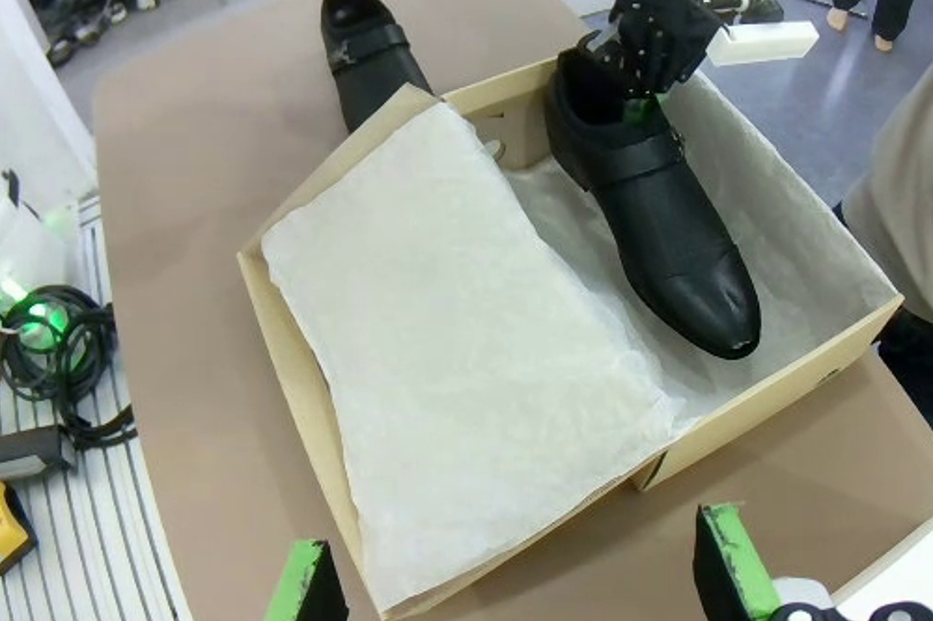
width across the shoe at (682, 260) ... 7.4 cm
